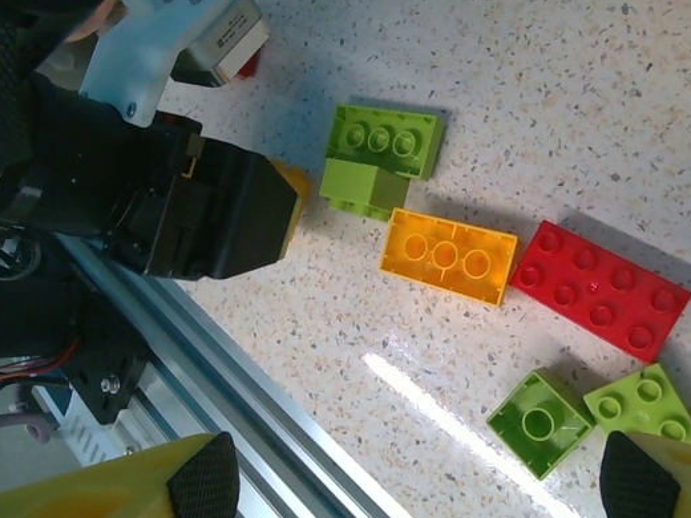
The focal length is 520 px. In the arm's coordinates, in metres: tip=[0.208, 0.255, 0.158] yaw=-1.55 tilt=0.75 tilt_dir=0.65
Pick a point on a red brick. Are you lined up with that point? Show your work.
Red brick: at (602, 290)
Where the gripper would land if lowered straight down: (585, 382)
Gap right in the picture ≈ 0.013 m
Gap up in the picture ≈ 0.038 m
Picture right, in the arm's axes = (cos(yaw), sin(yaw)) = (cos(-1.55), sin(-1.55)) = (0.021, -1.000)
Picture up, in the arm's axes = (-sin(yaw), cos(yaw)) = (1.000, 0.021)
Move = gap right · picture right + gap up · picture up = 0.013 · (0.021, -1.000) + 0.038 · (1.000, 0.021) = (0.038, -0.012) m
New position = tip + move = (0.208, 0.255) + (0.038, -0.012) = (0.246, 0.243) m
Length of the move = √(0.038² + (-0.012)²) = 0.040 m
Lined up (within 0.02 m)? 0.040 ≥ 0.02, so no
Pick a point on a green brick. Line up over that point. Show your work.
Green brick: at (383, 141)
Where the gripper would land if lowered straight down: (585, 382)
Gap right in the picture ≈ -0.093 m
Gap up in the picture ≈ 0.122 m
Picture right, in the arm's axes = (cos(yaw), sin(yaw)) = (cos(-1.55), sin(-1.55)) = (0.021, -1.000)
Picture up, in the arm's axes = (-sin(yaw), cos(yaw)) = (1.000, 0.021)
Move = gap right · picture right + gap up · picture up = -0.093 · (0.021, -1.000) + 0.122 · (1.000, 0.021) = (0.120, 0.096) m
New position = tip + move = (0.208, 0.255) + (0.120, 0.096) = (0.328, 0.351) m
Length of the move = √(0.120² + 0.096²) = 0.154 m
Lined up before moving (within 0.02 m)? 0.154 ≥ 0.02, so no
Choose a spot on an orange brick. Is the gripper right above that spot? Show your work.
Orange brick: at (449, 255)
Where the gripper would land if lowered straight down: (585, 382)
Gap right in the picture ≈ -0.053 m
Gap up in the picture ≈ 0.056 m
Picture right, in the arm's axes = (cos(yaw), sin(yaw)) = (cos(-1.55), sin(-1.55)) = (0.021, -1.000)
Picture up, in the arm's axes = (-sin(yaw), cos(yaw)) = (1.000, 0.021)
Move = gap right · picture right + gap up · picture up = -0.053 · (0.021, -1.000) + 0.056 · (1.000, 0.021) = (0.055, 0.054) m
New position = tip + move = (0.208, 0.255) + (0.055, 0.054) = (0.263, 0.309) m
Length of the move = √(0.055² + 0.054²) = 0.077 m
Lined up (within 0.02 m)? 0.077 ≥ 0.02, so no
